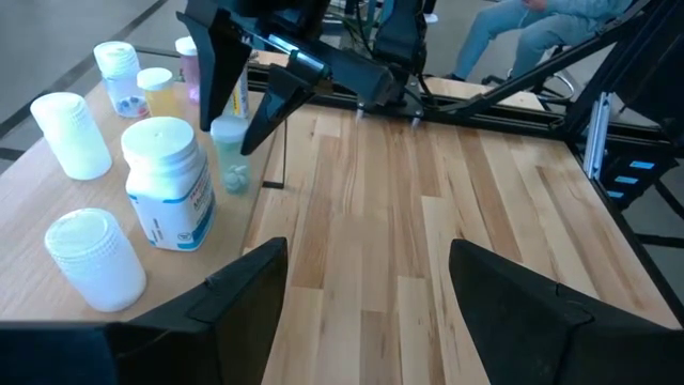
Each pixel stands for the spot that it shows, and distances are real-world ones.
how far the point at (511, 118) from the point at (432, 252)
16.2 inches.
how far the point at (509, 224) from the point at (355, 160)
9.9 inches.
how far the point at (186, 46) from the point at (540, 242)
19.9 inches.
closer to camera: the point at (432, 252) or the point at (355, 160)?
The point at (432, 252).
